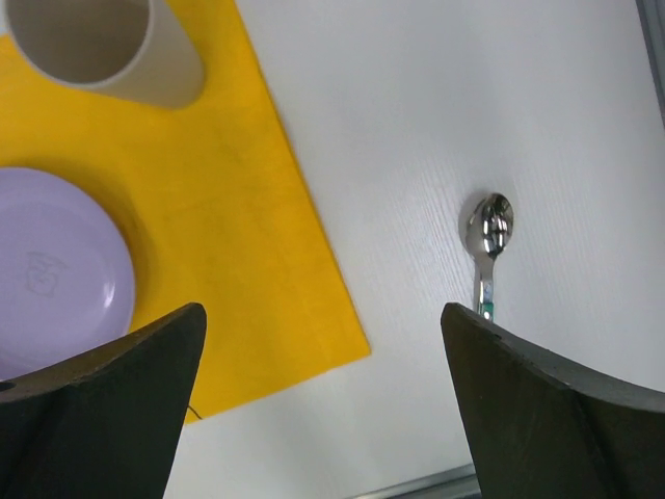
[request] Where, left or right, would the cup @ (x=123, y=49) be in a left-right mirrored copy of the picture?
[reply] right
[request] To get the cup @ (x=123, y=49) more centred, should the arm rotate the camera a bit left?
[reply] yes
